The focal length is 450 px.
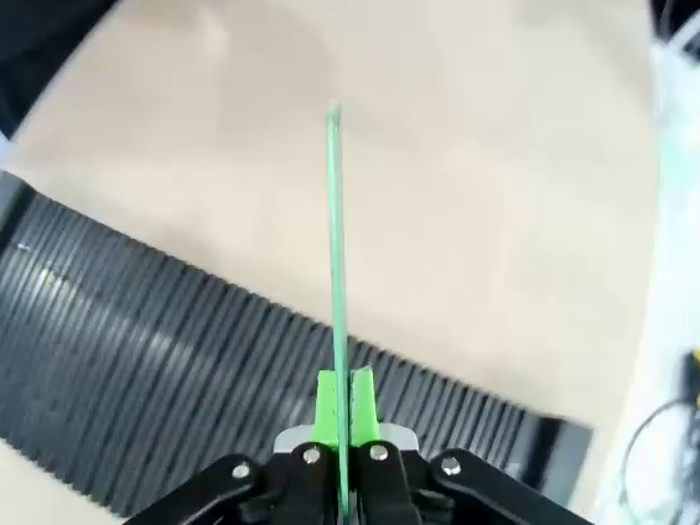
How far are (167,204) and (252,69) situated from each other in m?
0.143

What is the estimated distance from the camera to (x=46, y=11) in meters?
0.337

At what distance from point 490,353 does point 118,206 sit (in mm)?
309

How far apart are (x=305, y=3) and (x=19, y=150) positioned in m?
0.308

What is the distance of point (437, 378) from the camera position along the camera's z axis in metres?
0.290

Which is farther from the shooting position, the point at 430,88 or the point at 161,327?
the point at 430,88

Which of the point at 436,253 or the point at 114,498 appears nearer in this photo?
the point at 114,498

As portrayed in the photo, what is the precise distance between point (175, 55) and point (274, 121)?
0.410 ft

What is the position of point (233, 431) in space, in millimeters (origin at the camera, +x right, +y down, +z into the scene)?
(-74, 107, 264)

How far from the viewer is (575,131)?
395 millimetres

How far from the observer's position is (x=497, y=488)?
0.090 meters

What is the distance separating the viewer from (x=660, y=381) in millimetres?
497

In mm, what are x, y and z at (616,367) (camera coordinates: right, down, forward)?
(231, 89, 334)

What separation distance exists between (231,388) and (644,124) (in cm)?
49.7

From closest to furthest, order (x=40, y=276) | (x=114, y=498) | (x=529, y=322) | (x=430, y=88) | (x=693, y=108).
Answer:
(x=114, y=498)
(x=40, y=276)
(x=529, y=322)
(x=430, y=88)
(x=693, y=108)

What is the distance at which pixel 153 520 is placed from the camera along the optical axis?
79 millimetres

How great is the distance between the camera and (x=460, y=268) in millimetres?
339

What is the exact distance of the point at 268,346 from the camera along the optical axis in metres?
0.284

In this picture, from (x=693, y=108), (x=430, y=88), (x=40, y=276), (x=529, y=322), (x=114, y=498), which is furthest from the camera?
(x=693, y=108)

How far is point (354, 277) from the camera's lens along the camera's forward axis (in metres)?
0.326

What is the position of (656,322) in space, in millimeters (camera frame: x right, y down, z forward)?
(425, 80, 518)

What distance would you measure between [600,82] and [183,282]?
1.536ft

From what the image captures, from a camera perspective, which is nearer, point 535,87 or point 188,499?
point 188,499
